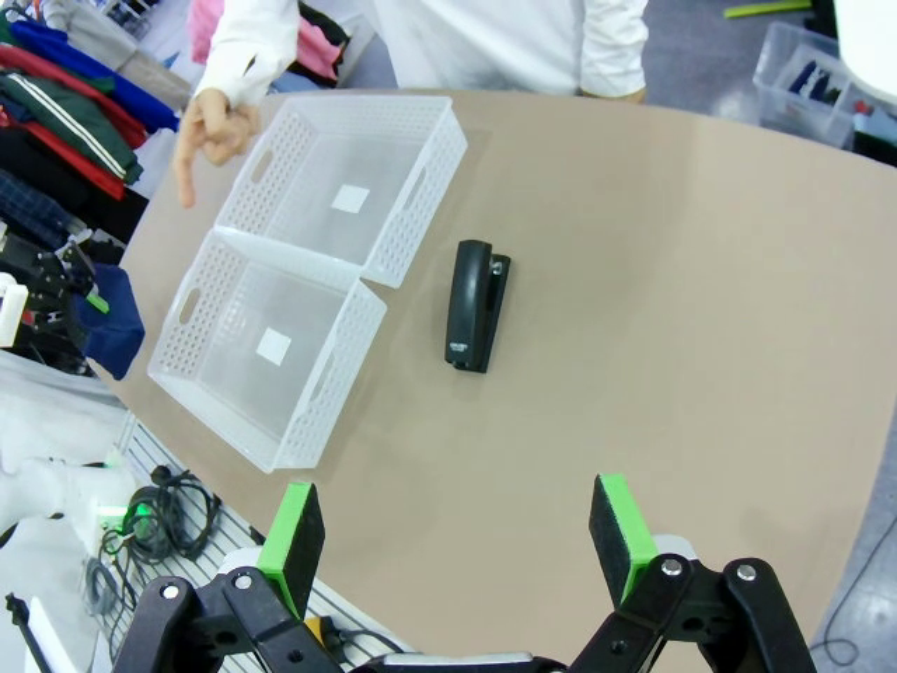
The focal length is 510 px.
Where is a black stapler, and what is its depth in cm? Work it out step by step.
Location: (481, 272)
Opposite edges: (463, 368), (486, 243)
Span in pixels = √((486 − 463)² + (368 − 243)²) = 127 px
Physical span ≈ 11.4 cm
Depth = focal length × physical span / span in pixels = 510 × 11.4 / 127 = 45.8 cm
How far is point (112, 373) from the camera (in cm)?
51.6
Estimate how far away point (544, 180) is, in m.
0.508
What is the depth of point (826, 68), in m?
1.153
